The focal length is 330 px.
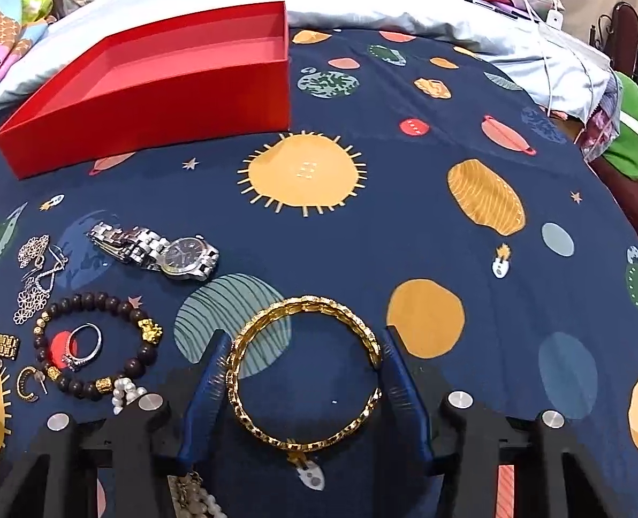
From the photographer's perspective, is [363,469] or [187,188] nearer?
[363,469]

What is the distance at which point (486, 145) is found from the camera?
205mm

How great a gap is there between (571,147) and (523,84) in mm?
243

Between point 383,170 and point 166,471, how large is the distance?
17.4cm

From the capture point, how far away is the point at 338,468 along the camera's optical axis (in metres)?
0.097

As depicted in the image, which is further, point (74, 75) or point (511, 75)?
point (511, 75)

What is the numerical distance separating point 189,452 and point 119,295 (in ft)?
0.329

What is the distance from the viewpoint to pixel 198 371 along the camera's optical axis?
0.291ft

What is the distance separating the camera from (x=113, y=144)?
186 mm

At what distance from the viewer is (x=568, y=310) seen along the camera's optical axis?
0.130 m

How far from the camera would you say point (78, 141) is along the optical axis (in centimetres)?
17.6

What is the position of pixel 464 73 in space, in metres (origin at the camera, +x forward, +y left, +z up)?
(0.289, -0.157, 0.197)

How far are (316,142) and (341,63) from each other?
0.143 metres

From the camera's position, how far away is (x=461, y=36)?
35.7 centimetres

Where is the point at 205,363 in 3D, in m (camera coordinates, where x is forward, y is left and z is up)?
(0.093, 0.034, -0.032)

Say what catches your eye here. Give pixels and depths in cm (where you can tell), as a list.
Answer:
- open red box [144, 83]: 15.5 cm
- dark beaded bracelet [96, 345]
- silver watch [160, 252]: 14.4 cm
- navy planet-print sheet [411, 228]: 15.8 cm
- small gold hoop earring [29, 383]
- pearl bracelet [203, 517]

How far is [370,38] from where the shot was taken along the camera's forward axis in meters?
0.328

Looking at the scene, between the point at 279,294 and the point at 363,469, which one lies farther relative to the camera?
the point at 279,294
